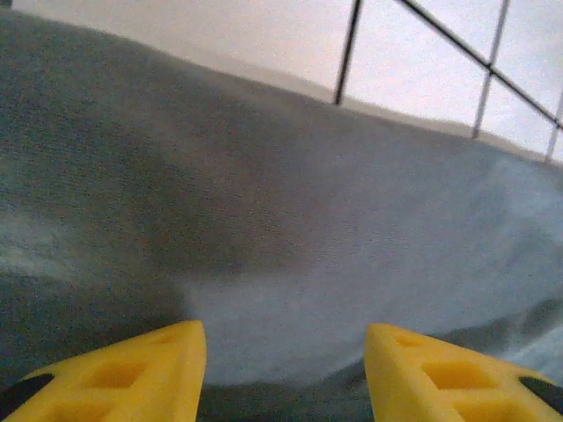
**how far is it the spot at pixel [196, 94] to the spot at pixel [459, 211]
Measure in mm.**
150 millimeters

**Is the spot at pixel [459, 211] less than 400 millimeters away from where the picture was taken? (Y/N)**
Y

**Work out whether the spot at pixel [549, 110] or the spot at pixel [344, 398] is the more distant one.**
the spot at pixel [549, 110]

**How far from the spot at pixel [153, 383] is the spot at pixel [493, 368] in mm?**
64 millimeters

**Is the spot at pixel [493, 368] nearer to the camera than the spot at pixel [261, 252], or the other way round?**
the spot at pixel [493, 368]

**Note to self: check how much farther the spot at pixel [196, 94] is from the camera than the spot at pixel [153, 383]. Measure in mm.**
33 millimeters

